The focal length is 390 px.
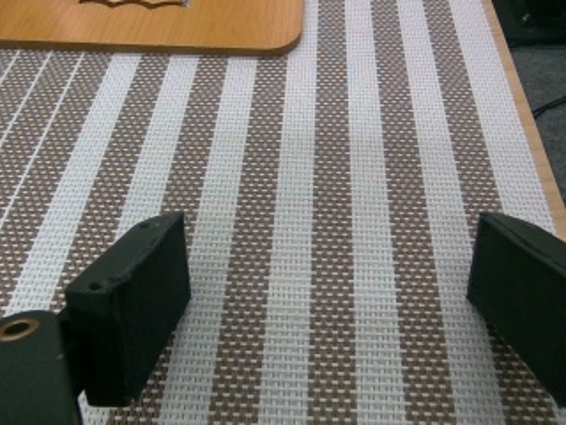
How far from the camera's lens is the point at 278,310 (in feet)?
0.329

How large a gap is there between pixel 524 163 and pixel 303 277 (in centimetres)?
8.1

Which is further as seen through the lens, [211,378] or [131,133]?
[131,133]

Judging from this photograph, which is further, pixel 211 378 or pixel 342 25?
pixel 342 25

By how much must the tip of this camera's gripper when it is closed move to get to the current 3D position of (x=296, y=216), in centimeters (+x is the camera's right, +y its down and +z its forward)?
(-0.9, -0.5, 0.2)

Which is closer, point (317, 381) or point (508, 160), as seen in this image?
point (317, 381)

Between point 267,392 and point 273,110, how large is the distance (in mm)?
90

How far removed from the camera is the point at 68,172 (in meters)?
0.125

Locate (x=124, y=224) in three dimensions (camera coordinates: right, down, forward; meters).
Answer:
(-0.046, 0.003, 0.115)

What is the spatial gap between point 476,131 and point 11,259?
14.9cm

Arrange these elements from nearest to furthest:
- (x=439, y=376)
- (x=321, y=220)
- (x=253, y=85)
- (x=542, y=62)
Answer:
1. (x=439, y=376)
2. (x=321, y=220)
3. (x=253, y=85)
4. (x=542, y=62)

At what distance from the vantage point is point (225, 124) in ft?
0.434

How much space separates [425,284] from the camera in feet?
0.335

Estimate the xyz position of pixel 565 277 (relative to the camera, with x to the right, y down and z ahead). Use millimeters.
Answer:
(46, 11, 61)

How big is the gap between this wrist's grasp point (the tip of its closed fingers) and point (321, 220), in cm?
0.5

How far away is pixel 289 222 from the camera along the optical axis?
0.113m

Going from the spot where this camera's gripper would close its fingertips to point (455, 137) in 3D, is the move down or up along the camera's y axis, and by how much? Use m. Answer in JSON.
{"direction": "up", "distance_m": 0.032}

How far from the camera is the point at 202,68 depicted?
0.481 ft

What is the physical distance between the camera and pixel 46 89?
143 millimetres

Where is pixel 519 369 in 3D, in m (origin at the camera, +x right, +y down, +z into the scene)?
(0.058, 0.038, 0.091)

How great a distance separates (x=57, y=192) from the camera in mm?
121

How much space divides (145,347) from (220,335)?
0.029 m

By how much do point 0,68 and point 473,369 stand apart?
0.620 ft

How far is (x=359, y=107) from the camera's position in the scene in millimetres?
134

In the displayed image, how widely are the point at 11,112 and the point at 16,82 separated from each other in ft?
0.051

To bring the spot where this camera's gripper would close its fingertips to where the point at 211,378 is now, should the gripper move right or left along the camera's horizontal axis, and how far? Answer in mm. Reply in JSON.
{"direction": "left", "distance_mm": 30}

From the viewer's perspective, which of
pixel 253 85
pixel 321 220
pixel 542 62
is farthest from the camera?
pixel 542 62
